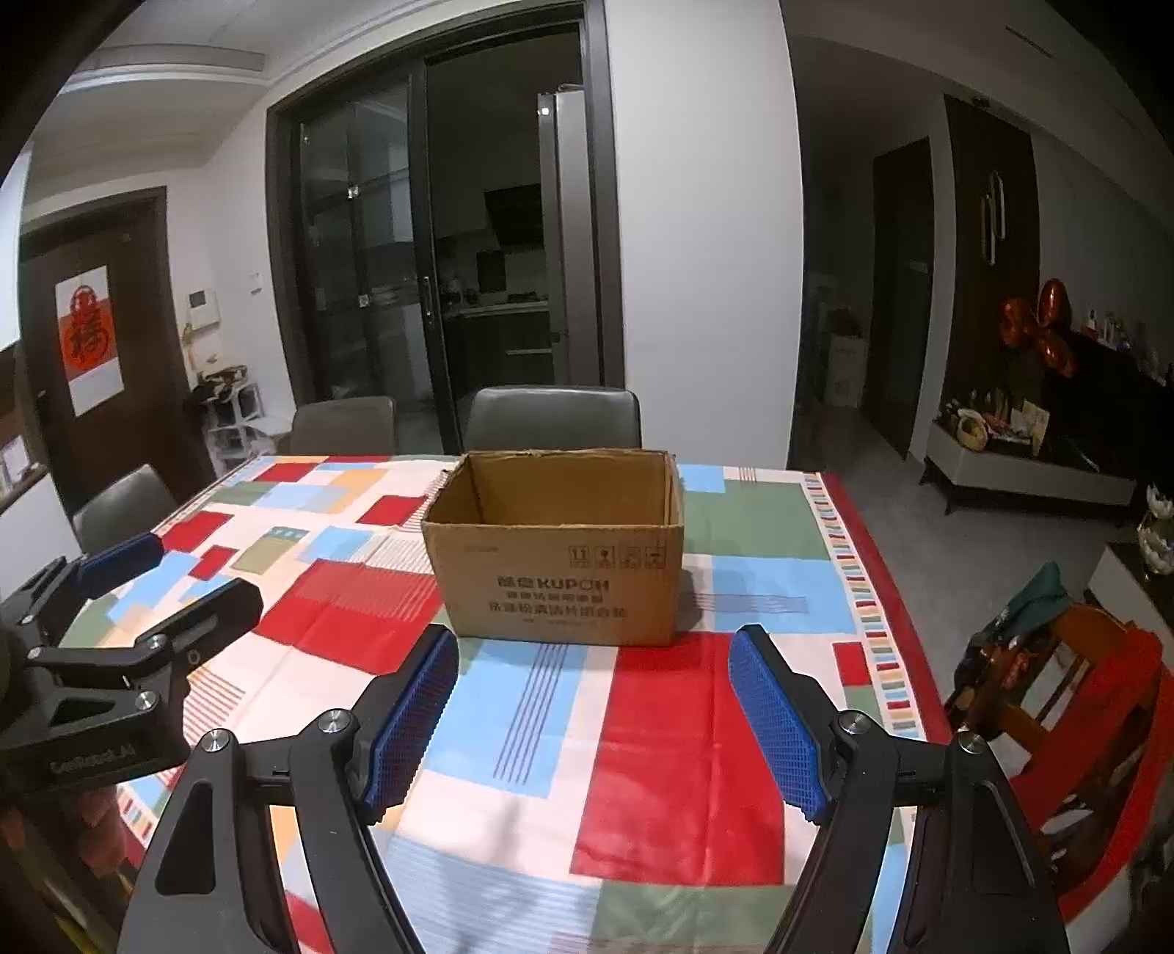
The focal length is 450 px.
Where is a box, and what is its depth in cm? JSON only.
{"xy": [544, 544], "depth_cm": 37.8}
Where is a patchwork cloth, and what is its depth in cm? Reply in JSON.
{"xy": [593, 800], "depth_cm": 30.1}
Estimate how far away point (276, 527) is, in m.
0.684
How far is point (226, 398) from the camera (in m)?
1.595
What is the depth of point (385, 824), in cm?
27.0
